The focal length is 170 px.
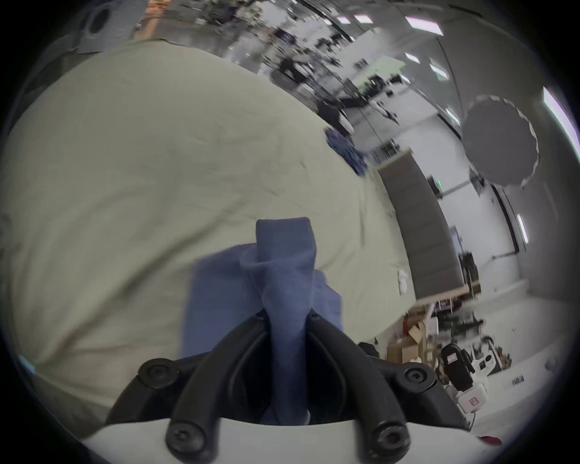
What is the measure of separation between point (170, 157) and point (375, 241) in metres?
0.723

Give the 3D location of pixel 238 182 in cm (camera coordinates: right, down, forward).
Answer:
(-9.9, -9.6, 31.2)

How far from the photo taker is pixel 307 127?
2.182 feet

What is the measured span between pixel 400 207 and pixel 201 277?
1.335m

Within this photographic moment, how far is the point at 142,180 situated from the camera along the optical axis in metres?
0.191

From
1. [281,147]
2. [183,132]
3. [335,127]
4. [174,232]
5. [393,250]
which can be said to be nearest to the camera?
[174,232]

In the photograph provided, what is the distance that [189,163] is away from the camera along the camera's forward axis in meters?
0.256

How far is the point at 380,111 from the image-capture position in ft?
6.252

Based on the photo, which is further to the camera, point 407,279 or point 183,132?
point 407,279

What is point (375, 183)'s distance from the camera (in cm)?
106.4

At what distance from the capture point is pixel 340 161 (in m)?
0.754

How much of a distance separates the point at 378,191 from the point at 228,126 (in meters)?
1.003

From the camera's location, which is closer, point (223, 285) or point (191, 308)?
point (191, 308)

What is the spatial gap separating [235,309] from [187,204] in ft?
0.563

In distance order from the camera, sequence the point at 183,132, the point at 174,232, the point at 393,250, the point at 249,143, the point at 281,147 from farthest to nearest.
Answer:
the point at 393,250, the point at 281,147, the point at 249,143, the point at 183,132, the point at 174,232

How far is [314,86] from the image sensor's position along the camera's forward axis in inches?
116.96

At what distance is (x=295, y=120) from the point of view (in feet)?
2.035

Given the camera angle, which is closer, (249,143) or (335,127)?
(249,143)

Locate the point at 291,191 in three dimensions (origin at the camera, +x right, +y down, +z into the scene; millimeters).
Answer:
(3, -99, 406)

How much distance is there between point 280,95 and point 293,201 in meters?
0.662

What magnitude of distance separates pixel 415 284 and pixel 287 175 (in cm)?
110.5

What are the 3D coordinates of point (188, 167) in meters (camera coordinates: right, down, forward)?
(-0.175, -0.113, 0.252)

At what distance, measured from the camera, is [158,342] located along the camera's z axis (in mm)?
138
